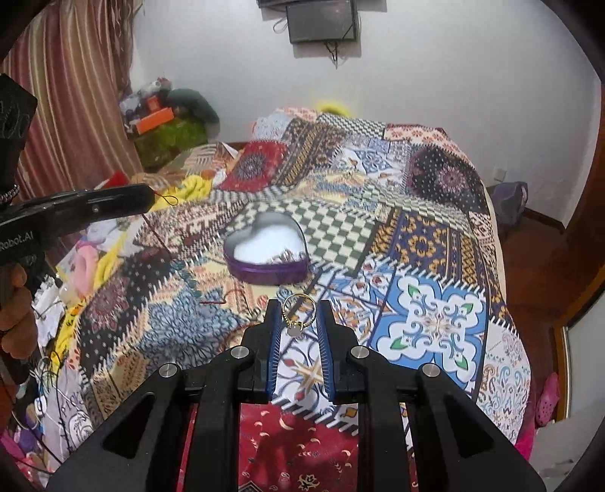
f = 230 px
how far away is the point at column 434, row 304 from the camera in this shot
I need it in metres. Roughly is fine. Digits only.
=> 0.23
So how far is the point at column 163, row 278 from the point at column 191, row 248, in metres? Roughly is fine. Digits only.
=> 0.07
Given 0.13 m, is the point at column 137, row 272 nearer the camera than that?
=> no
Distance, the point at column 333, row 366 to the point at column 137, row 272, in metres? Roughly is fine. Digits only.
=> 0.32
what is distance of the point at column 153, row 125 to the camera
I need it in metres. Roughly is fine. Digits only.
=> 1.22
The point at column 163, row 278 and the point at column 191, row 248: which is further from the camera?
=> point at column 191, row 248
Can you tell how far the point at column 333, row 366 is from the camera, in metres? Roughly is fine. Digits only.
=> 0.07
What's the depth to the point at column 424, row 216, in metres? Roughly is fine. Digits only.
=> 0.34
